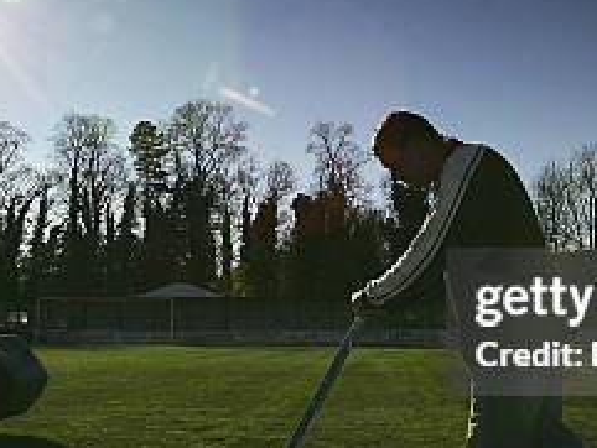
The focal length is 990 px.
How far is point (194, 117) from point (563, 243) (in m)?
27.2

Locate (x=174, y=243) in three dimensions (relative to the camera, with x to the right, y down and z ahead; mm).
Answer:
(-8497, 1321, 68225)

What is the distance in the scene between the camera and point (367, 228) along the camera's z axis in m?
62.1

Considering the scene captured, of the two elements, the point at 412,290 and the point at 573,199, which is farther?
the point at 573,199

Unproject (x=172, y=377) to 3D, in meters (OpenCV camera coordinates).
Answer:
(-2.26, 2.73, 17.95)

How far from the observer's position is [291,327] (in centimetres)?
5044

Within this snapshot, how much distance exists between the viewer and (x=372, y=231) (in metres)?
62.1

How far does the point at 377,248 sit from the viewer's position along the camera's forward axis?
61001mm

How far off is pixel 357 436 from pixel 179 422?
216cm

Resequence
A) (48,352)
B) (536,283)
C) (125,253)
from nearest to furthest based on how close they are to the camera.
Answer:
(536,283)
(48,352)
(125,253)

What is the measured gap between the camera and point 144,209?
69317 mm

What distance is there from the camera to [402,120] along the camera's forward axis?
4.29 m

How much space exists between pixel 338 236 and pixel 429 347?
22833 mm

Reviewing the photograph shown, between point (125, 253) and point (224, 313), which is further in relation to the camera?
point (125, 253)

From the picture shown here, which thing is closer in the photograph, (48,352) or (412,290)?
(412,290)

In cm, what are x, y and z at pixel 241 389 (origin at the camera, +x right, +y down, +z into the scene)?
(-85, 247, 1504)

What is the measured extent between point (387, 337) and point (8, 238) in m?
34.2

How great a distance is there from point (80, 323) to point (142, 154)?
18322 mm

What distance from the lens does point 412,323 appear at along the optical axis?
48.3m

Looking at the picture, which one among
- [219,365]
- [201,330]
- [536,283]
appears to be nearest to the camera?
[536,283]

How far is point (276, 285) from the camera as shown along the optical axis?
64496mm

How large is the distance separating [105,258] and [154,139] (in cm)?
898

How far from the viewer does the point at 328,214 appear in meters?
63.6
